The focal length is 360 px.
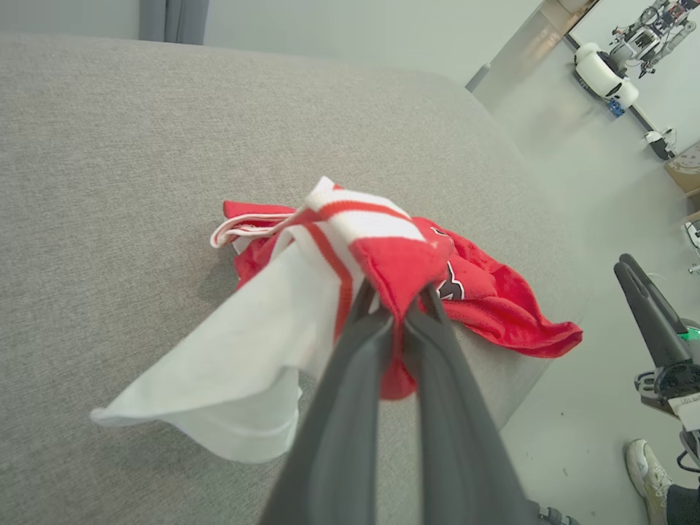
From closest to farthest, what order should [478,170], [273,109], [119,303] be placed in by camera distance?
[119,303]
[273,109]
[478,170]

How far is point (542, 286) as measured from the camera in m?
0.456

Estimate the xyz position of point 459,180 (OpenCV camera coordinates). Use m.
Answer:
(0.148, -0.111, 0.463)

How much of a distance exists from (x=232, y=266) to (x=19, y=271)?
0.372 feet

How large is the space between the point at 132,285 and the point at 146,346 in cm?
4.0

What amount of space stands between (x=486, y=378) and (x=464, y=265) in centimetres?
11.8

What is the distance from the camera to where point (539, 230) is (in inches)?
20.37

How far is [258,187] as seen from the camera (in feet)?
0.998

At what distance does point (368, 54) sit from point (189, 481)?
1005mm

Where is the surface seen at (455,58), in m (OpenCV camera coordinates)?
(0.342, -0.667, 1.101)

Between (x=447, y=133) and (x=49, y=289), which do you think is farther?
(x=447, y=133)

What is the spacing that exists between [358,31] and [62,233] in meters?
0.863

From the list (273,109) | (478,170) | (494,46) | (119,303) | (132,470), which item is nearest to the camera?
(132,470)

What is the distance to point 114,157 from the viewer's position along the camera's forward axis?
0.262 meters

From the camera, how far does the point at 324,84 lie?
438mm

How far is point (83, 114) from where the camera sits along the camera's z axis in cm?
27.0

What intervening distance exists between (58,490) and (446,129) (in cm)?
54.5

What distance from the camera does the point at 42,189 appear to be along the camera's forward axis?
9.10 inches

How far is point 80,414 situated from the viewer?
0.190 meters

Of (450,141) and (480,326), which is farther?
(450,141)

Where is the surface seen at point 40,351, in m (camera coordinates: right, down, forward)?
(-0.159, 0.046, 0.194)

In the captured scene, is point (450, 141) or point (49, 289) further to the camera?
point (450, 141)

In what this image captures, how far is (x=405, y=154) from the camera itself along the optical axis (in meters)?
0.432
